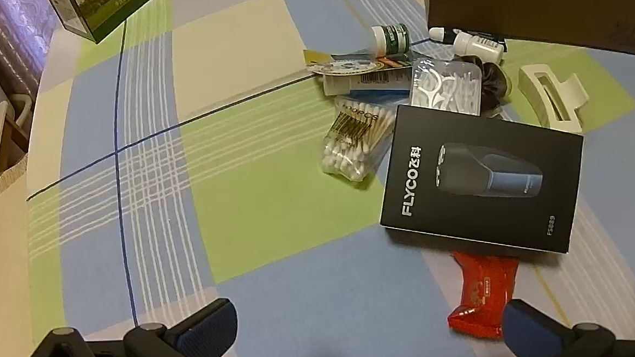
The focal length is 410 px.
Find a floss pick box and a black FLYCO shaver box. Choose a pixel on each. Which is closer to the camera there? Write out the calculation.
Floss pick box: pixel (448, 85), depth: about 30.4 cm
Black FLYCO shaver box: pixel (483, 177), depth: about 24.5 cm
Depths: 24.5 < 30.4
Closer: black FLYCO shaver box
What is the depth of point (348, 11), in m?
0.42
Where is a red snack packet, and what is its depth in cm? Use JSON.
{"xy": [482, 300], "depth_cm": 23.5}
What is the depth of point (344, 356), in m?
0.25
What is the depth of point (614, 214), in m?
0.29
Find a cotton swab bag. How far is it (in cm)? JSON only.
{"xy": [356, 141], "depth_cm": 30.2}
